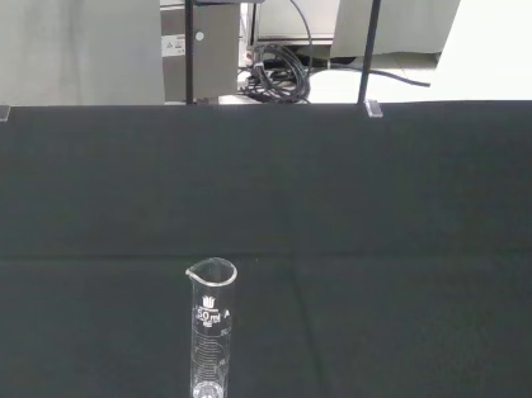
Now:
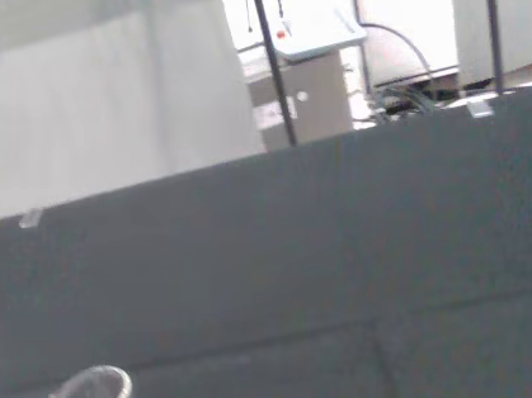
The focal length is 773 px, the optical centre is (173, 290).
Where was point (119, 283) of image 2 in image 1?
[94, 188]
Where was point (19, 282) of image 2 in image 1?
[3, 169]
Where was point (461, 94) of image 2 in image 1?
[328, 65]
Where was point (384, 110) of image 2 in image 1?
[262, 65]
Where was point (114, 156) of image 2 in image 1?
[23, 51]
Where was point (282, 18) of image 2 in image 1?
out of view
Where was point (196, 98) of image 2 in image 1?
[111, 15]
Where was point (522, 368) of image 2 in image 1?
[385, 301]
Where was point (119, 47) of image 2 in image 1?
out of view
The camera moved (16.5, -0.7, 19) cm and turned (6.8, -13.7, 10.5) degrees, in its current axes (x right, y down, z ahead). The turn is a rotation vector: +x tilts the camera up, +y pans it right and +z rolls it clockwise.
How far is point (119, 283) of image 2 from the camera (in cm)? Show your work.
Match in image 1: (94, 188)
Lens distortion: small
With the camera's turn undone = (94, 188) rotated by (-6.8, 13.7, -10.5) degrees = (270, 279)
Disparity in x = 270 − 119 = 151 px
Pixels from centre = 270 − 173 = 97 px
Depth = (focal length × move right − pixels from centre × move ahead) ÷ disparity = (773 × 16.5 − 97 × 19) ÷ 151 = (12754.5 − 1843) ÷ 151 = 10911.5 ÷ 151 = 72.3 cm
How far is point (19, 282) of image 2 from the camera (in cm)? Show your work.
Match in image 1: (3, 169)
Lens distortion: small
With the camera's turn undone = (3, 169) rotated by (-6.8, 13.7, -10.5) degrees = (180, 279)
Disparity in x = 180 − 19 = 161 px
Pixels from centre = 180 − 173 = 7 px
Depth = (focal length × move right − pixels from centre × move ahead) ÷ disparity = (773 × 16.5 − 7 × 19) ÷ 161 = (12754.5 − 133) ÷ 161 = 12621.5 ÷ 161 = 78.4 cm
